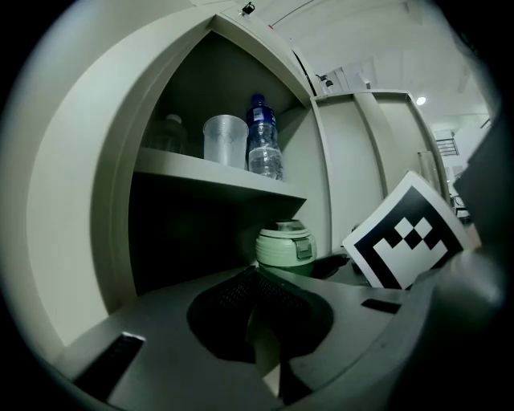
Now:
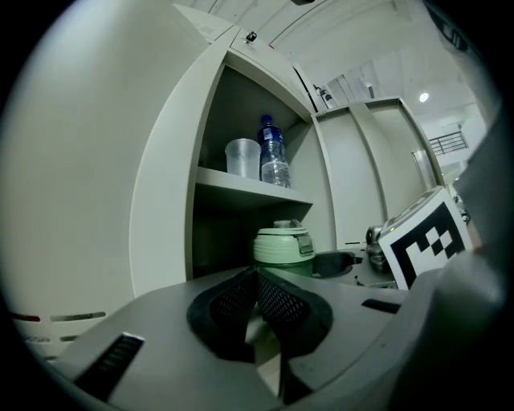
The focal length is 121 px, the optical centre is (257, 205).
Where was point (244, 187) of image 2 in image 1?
[222, 178]
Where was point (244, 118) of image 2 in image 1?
[232, 96]
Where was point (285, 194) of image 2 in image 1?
[275, 188]
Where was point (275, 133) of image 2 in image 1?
[267, 114]
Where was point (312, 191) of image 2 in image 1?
[307, 185]
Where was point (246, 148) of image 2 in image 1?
[229, 128]
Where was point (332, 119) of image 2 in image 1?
[334, 105]
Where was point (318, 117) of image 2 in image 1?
[318, 101]
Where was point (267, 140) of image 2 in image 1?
[256, 122]
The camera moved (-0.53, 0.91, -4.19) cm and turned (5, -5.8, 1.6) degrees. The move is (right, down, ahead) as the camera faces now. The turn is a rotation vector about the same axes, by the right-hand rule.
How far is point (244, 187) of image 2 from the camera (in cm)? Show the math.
Same point in image 1: (222, 178)
Lens distortion: small
Without the rotation = (222, 178) rotated by (-5, 5.8, -1.6) degrees = (235, 190)
Parallax in x = 235 − 244 = -9 px, too small to triangulate
Depth ≈ 15.9 cm
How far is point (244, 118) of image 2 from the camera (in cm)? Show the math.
Same point in image 1: (232, 96)
Lens distortion: too large to triangulate
Depth ≈ 30.1 cm
